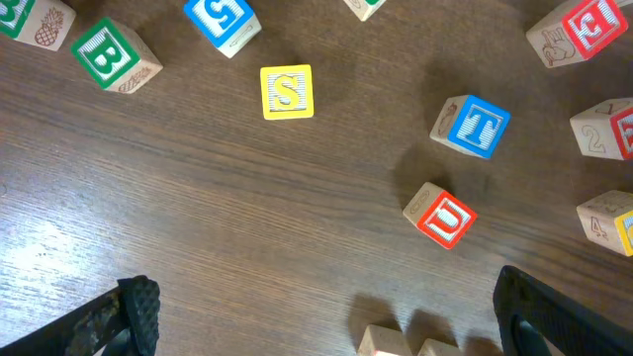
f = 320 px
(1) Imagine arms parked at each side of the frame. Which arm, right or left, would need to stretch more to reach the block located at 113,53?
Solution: Right
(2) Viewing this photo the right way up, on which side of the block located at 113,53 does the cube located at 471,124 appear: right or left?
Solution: Right
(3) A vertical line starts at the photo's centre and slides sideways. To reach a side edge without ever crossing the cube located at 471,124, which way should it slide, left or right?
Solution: Left
